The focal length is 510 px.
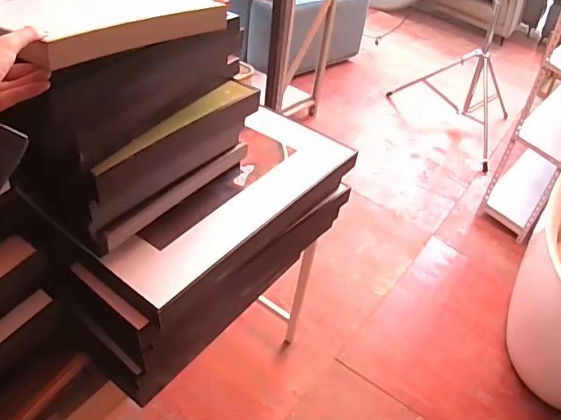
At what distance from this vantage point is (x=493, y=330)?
6.528 ft

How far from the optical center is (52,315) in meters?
0.72

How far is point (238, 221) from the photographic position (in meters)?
0.76

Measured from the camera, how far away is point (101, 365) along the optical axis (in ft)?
2.68

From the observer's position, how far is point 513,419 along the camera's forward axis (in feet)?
5.52

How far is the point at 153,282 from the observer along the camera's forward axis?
676 millimetres

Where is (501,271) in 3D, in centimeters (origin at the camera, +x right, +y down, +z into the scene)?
(106.1, 26.4, 223.4)

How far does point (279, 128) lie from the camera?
999 millimetres

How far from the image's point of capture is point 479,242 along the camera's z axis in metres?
2.38

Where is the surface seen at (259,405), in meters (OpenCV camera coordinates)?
(-0.072, 0.681, 1.661)

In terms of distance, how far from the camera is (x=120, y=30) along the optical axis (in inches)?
18.82
